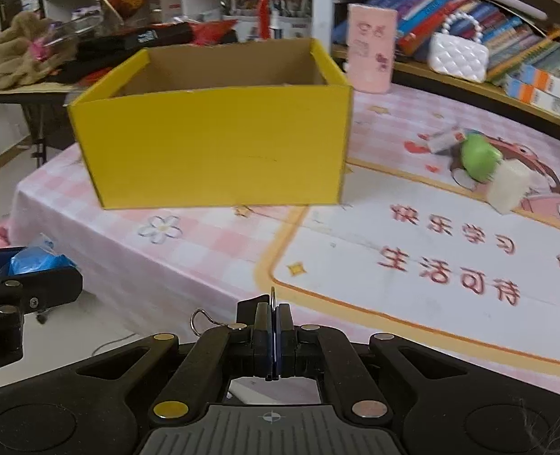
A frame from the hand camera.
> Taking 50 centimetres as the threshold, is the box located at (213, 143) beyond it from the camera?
No
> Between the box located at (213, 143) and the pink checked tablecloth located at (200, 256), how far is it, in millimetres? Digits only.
93
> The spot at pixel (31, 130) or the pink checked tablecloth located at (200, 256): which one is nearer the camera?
pink checked tablecloth located at (200, 256)
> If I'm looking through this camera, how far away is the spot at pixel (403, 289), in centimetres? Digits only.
24.5
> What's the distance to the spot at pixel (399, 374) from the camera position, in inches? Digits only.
2.7
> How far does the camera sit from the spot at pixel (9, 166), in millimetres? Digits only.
1869
